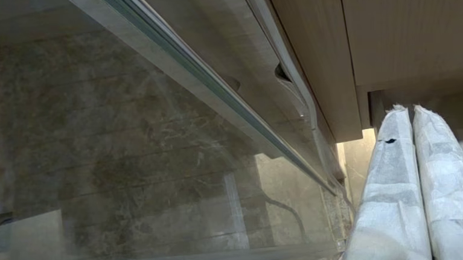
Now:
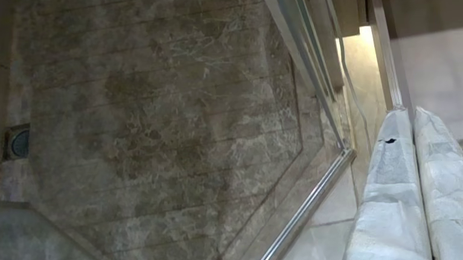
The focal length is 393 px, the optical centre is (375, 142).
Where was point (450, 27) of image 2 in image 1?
[462, 138]
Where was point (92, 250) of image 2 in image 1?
out of view
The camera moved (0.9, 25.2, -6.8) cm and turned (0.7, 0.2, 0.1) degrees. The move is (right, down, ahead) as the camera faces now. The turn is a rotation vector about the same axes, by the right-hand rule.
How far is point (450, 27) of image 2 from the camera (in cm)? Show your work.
Match in image 1: (462, 138)
Lens distortion: small
Corrected for the turn = (462, 138) rotated by (-0.7, -0.2, -0.1) degrees = (461, 143)
Shift in y = 143 − 27 = 116 px
Pixels from centre = 143 − 142 = 1 px
Depth = (focal length × move down − pixels from centre × move ahead) ÷ shift = (393 × 25.2 − 1 × (-6.8)) ÷ 116 = (9903.6 − (-6.8)) ÷ 116 = 9910.4 ÷ 116 = 85.4 cm
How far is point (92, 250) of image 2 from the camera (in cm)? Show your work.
Match in image 1: out of view, so can't triangulate
Estimated depth ≈ 100.2 cm
